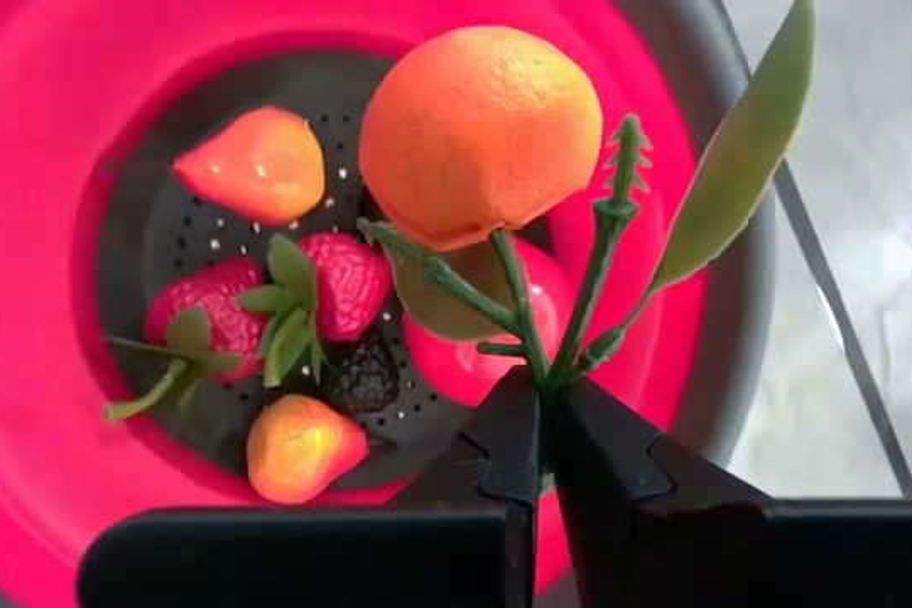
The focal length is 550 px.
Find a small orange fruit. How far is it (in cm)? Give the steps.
Pixel: (308, 445)
Endpoints: (270, 408), (326, 483)
Size in the image = √((326 − 270)² + (483 − 408)²) = 94 px
Real size ≈ 2.8 cm
Distance = focal length × real size / size in the image = 550 × 2.8 / 94 = 16.4 cm
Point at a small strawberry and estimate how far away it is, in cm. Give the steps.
Pixel: (203, 330)
Endpoints: (162, 293), (200, 380)
Size in the image = √((200 − 162)² + (380 − 293)²) = 95 px
Real size ≈ 2.5 cm
Distance = focal length × real size / size in the image = 550 × 2.5 / 95 = 14.5 cm
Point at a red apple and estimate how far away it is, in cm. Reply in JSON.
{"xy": [461, 372], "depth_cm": 16.5}
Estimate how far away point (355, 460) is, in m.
0.173
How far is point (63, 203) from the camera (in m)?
0.124
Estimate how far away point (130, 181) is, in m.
0.142
